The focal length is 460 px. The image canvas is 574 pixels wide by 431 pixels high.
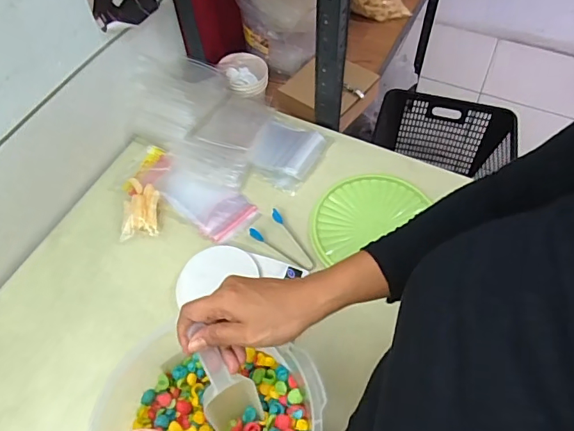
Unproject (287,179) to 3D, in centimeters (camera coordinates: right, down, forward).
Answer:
(0.1, -6.2, 78.9)

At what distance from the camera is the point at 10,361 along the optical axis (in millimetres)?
656

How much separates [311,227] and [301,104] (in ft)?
1.024

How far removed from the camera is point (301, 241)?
2.389 ft

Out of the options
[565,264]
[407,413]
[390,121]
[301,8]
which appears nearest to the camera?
[565,264]

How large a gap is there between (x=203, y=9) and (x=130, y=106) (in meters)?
0.247

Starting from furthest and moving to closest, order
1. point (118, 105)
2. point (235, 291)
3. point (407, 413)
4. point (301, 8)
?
1. point (301, 8)
2. point (118, 105)
3. point (235, 291)
4. point (407, 413)

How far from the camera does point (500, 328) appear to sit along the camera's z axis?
9.66 inches

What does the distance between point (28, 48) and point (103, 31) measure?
0.120 meters

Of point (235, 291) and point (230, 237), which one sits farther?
point (230, 237)

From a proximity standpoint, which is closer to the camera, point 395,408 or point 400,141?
point 395,408

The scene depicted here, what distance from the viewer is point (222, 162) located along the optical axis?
2.466 ft

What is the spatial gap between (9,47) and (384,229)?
1.879ft

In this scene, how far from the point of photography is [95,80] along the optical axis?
0.714m

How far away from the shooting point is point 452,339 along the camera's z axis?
26.6 cm

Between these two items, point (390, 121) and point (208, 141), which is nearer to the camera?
point (208, 141)

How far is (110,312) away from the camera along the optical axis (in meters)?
0.686

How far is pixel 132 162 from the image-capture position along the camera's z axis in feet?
2.662

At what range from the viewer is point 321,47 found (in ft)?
2.327

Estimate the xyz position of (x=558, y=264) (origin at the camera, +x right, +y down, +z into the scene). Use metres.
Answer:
(0.142, 0.026, 0.238)

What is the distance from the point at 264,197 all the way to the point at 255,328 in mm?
394

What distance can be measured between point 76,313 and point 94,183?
0.225 meters

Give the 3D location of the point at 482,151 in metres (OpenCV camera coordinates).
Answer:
(0.645, -0.212, 1.498)
